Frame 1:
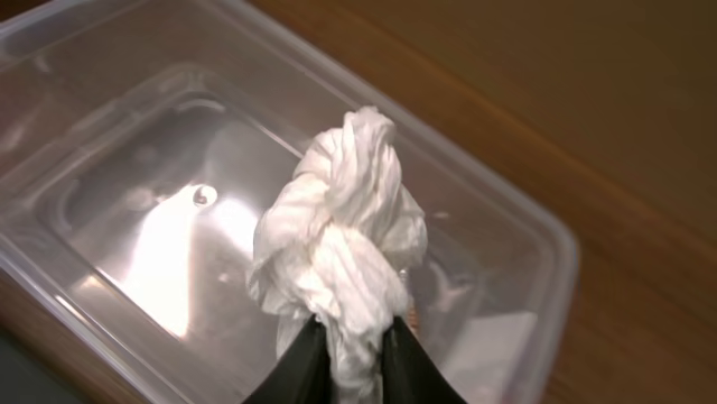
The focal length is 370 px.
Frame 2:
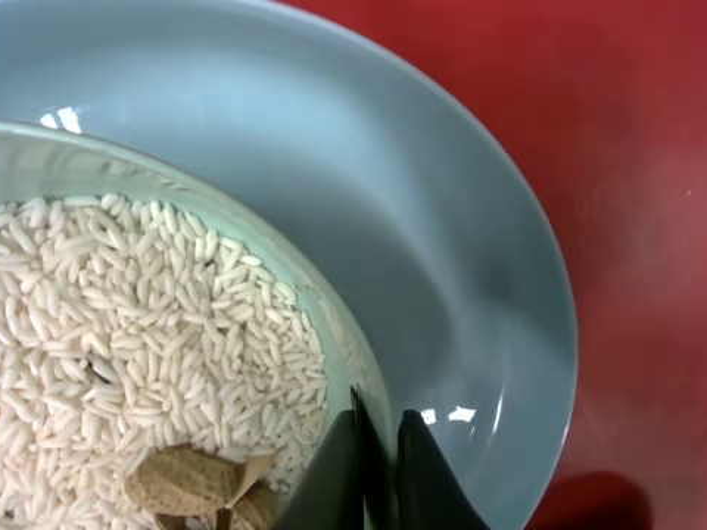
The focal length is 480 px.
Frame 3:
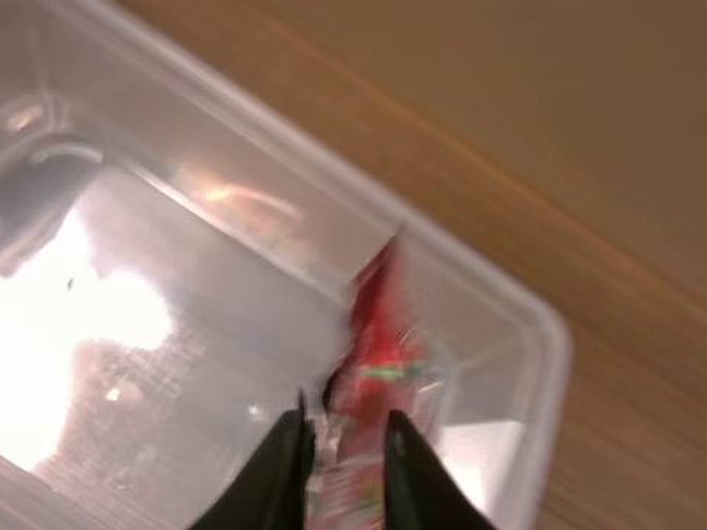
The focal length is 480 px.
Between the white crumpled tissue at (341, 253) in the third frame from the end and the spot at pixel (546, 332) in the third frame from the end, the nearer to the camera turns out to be the white crumpled tissue at (341, 253) in the third frame from the end.
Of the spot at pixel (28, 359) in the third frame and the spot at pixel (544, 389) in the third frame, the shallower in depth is the spot at pixel (544, 389) in the third frame.
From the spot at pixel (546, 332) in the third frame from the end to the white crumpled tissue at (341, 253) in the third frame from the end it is 140 millimetres.
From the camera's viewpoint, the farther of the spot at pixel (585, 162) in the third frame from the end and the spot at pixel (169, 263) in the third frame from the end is the spot at pixel (585, 162) in the third frame from the end.
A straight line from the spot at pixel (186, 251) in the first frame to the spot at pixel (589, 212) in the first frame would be 363 millimetres long.
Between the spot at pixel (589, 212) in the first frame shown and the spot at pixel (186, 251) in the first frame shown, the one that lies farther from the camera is the spot at pixel (589, 212) in the first frame shown.
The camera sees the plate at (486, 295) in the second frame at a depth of 125 millimetres.
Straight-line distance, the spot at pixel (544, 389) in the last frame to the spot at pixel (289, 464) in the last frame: 162 millimetres.
